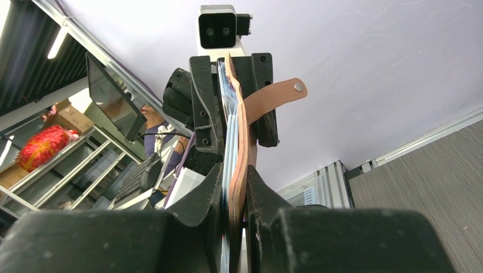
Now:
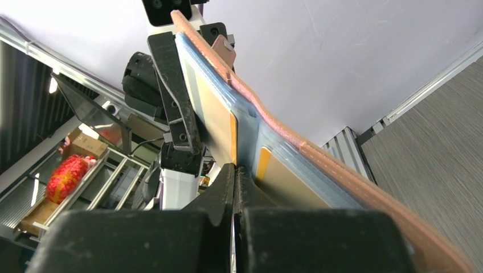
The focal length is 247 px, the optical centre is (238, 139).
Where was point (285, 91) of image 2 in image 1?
[291, 116]
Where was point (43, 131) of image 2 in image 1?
[30, 94]
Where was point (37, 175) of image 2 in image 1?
[11, 137]
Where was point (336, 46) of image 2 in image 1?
[346, 88]
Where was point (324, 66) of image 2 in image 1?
[331, 103]
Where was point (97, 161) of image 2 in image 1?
[79, 137]
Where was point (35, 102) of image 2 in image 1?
[30, 64]
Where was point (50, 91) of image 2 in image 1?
[49, 56]
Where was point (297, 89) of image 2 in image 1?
[303, 117]
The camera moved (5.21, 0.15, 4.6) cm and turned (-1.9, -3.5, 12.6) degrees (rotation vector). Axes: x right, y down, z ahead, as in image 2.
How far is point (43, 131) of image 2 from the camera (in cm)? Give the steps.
Match in image 1: (30, 94)
Lens distortion: small
With the camera's turn undone = (30, 94) rotated by (1.9, 3.5, -12.6) degrees = (48, 131)
Parallax in x = 48 − 43 = 5 px, too small to triangulate
Depth ≈ 380.8 cm
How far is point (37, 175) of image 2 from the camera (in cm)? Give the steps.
Match in image 1: (11, 137)
Lens distortion: small
With the camera's turn undone = (11, 137) rotated by (1.9, 3.5, -12.6) degrees = (42, 175)
Parallax in x = 42 − 37 = 5 px, too small to triangulate
Depth ≈ 364.1 cm
